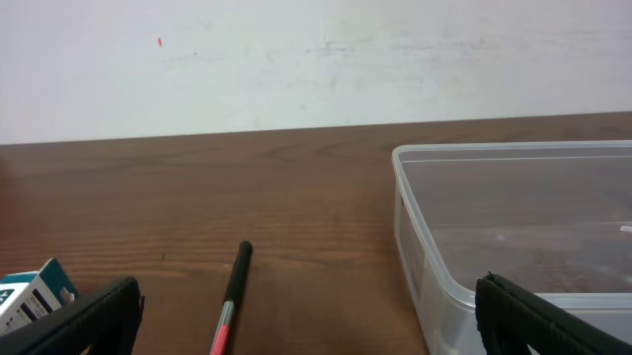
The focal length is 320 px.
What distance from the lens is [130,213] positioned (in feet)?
1.316

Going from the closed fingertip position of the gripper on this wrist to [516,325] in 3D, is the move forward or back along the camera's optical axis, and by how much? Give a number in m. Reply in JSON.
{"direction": "back", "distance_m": 0.023}

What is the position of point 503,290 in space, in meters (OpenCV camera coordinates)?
(0.046, 0.028, 0.079)

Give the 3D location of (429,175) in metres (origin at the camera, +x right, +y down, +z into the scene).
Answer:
(0.110, -0.003, 0.317)

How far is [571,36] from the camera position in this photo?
555mm

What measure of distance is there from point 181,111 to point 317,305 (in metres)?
0.449

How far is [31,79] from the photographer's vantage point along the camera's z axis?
534 millimetres

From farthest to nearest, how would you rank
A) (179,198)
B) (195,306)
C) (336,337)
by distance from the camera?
(179,198) → (195,306) → (336,337)

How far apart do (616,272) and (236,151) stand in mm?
505

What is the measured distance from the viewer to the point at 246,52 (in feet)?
1.746

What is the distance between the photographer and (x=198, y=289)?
30.0 centimetres

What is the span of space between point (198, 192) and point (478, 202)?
13.70 inches

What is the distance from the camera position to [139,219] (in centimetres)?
39.1

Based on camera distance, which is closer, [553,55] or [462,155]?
[462,155]

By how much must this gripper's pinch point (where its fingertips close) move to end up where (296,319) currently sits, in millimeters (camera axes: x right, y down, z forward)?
(-17, 86, 176)

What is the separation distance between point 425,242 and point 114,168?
492 mm

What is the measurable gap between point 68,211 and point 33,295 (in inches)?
9.25

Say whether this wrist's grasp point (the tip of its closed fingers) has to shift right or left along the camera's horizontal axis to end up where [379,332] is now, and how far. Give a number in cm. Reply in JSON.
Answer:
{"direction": "right", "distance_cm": 5.1}

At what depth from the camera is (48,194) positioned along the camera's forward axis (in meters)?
0.443

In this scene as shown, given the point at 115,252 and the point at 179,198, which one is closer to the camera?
the point at 115,252

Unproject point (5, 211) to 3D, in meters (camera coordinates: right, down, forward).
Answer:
(-0.405, 0.043, 0.411)

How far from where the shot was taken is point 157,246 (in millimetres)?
351

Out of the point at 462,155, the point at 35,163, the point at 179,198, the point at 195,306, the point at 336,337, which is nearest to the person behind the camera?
the point at 336,337

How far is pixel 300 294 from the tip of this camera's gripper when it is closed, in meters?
0.211

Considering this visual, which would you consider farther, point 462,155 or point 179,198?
point 179,198

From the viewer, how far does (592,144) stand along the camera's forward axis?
0.317 metres

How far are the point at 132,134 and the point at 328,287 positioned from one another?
496 millimetres
